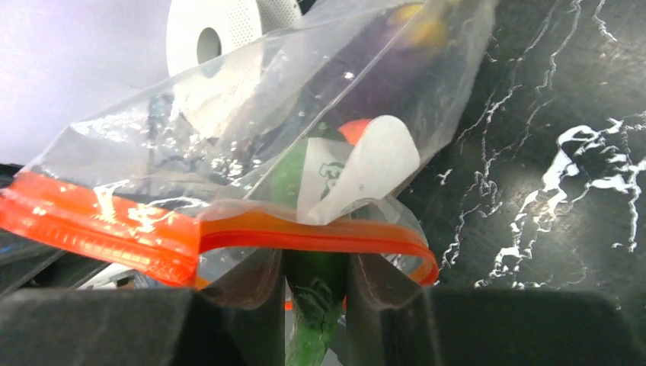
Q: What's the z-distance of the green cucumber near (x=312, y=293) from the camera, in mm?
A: 114 mm
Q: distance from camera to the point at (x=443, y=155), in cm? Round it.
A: 29 cm
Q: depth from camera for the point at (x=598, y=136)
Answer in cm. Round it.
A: 22 cm
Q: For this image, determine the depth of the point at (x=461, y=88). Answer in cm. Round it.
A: 26 cm
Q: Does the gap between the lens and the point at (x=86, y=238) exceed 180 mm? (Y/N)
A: N
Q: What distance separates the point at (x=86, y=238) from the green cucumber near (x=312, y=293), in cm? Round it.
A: 7 cm
